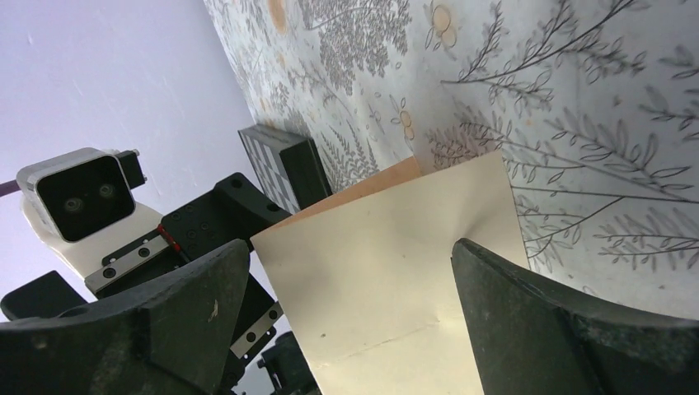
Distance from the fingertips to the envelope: 1.3 cm.
